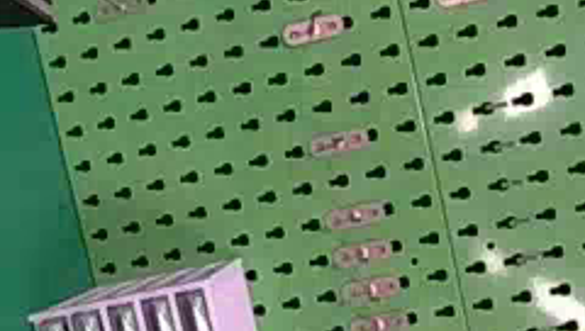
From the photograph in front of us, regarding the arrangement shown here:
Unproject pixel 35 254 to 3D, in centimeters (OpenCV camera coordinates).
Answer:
(-31.4, 10.9, 63.9)

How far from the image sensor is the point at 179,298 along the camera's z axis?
1.899 feet

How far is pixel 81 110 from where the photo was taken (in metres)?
0.751

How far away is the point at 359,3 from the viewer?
0.698 m

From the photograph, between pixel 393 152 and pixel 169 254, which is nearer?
pixel 393 152

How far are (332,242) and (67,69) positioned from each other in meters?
0.443

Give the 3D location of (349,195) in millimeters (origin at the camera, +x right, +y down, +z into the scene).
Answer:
(76, 41, 697)

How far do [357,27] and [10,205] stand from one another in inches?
18.87

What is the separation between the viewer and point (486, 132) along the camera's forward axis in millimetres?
673

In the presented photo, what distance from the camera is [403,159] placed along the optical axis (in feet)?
2.255

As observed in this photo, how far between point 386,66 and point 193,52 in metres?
0.258

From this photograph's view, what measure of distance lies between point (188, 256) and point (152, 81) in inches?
9.71

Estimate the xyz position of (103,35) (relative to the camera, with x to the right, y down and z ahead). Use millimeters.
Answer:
(-260, -178, 747)

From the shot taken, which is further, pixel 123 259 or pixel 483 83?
pixel 123 259

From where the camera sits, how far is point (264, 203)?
712mm

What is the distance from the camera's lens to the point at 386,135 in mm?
691

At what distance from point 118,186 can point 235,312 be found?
0.842 feet

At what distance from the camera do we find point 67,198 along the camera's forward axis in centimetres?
73.6

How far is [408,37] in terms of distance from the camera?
2.258 feet

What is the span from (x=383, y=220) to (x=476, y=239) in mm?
122
